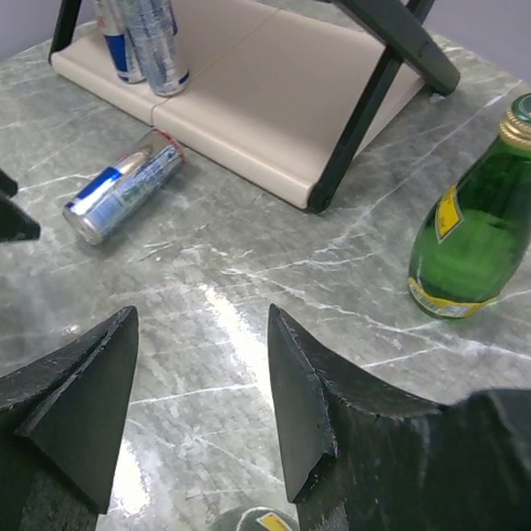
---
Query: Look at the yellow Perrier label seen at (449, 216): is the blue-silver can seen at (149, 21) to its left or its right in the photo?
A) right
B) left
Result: B)
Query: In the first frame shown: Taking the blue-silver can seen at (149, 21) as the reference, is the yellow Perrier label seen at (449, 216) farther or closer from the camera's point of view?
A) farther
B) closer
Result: B)
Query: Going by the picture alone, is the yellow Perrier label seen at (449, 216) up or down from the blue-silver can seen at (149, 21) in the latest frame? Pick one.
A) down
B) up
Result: A)
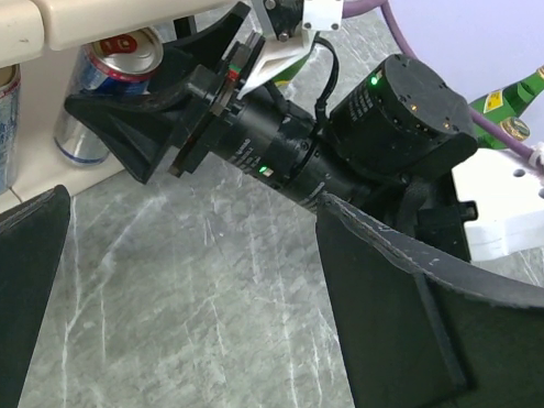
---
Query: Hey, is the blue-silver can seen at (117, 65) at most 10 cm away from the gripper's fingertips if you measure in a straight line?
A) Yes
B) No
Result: B)
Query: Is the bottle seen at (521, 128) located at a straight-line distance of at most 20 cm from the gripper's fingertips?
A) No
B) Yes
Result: A)
